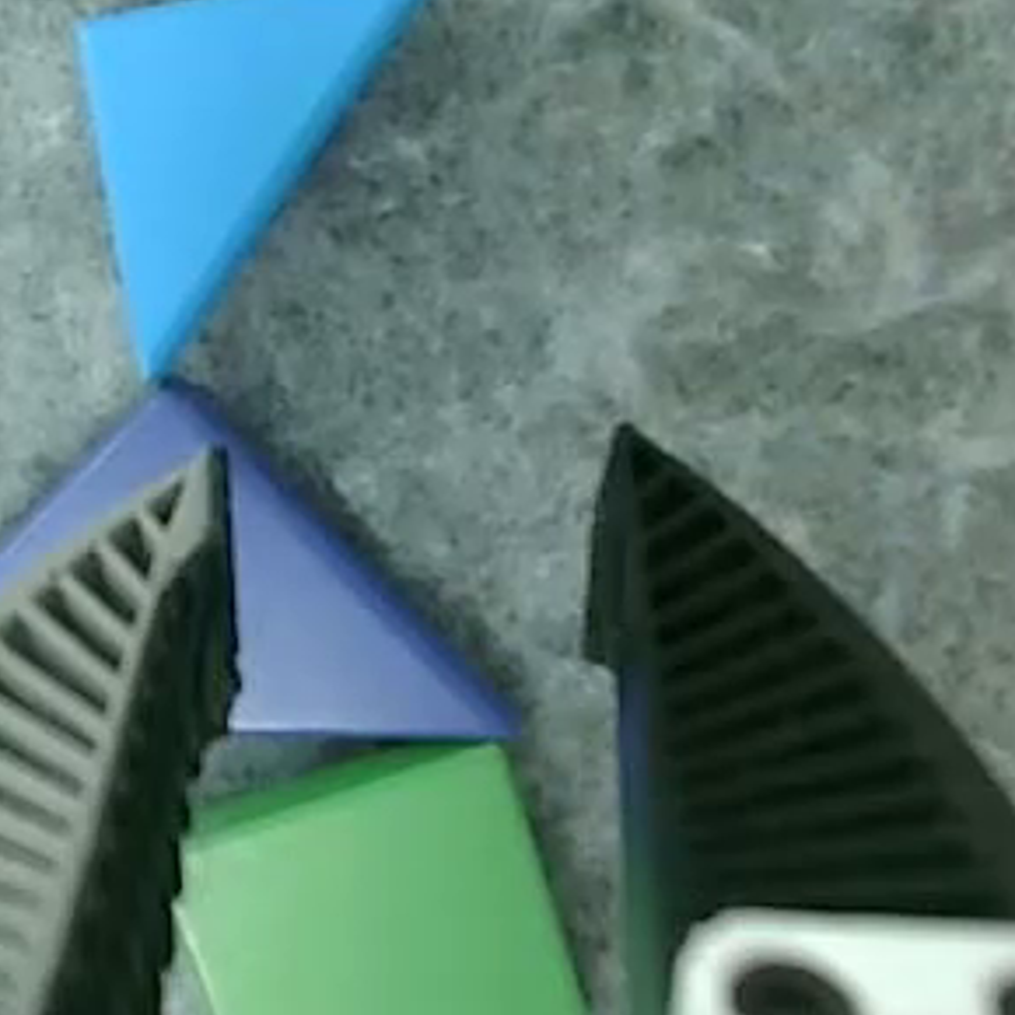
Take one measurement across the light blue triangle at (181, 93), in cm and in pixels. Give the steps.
Physical span ~ 2.3 cm
Edges: (82, 25), (299, 173)
Apparent span = sqrt((299 - 82)**2 + (173 - 25)**2) = 263 px
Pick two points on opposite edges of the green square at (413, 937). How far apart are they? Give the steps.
Physical span ~ 3.3 cm
Edges: (214, 1004), (546, 893)
Apparent span = sqrt((546 - 214)**2 + (1004 - 893)**2) = 350 px
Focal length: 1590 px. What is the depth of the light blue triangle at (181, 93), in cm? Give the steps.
Depth = focal length * physical span / apparent span = 1590 * 2.3 / 263 = 13.9 cm
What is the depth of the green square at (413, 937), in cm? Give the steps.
Depth = focal length * physical span / apparent span = 1590 * 3.3 / 350 = 15.0 cm
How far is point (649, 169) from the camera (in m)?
0.153
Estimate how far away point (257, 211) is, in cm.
14.3
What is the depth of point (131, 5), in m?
0.151
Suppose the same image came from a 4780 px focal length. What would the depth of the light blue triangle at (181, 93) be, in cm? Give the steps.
Depth = focal length * physical span / apparent span = 4780 * 2.3 / 263 = 41.8 cm
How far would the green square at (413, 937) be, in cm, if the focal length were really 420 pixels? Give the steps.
Depth = focal length * physical span / apparent span = 420 * 3.3 / 350 = 4.0 cm
